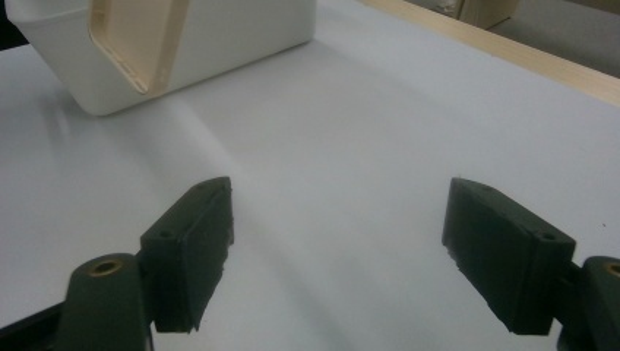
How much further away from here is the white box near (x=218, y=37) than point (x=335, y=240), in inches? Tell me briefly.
Roughly 4.2 in.
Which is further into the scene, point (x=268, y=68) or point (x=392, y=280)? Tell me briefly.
The more distant is point (x=268, y=68).
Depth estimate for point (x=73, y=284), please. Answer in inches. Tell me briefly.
Close to 2.3 in.
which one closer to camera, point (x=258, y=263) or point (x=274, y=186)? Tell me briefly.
Point (x=258, y=263), I think.
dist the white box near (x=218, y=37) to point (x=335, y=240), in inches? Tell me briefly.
Roughly 9.2 in.
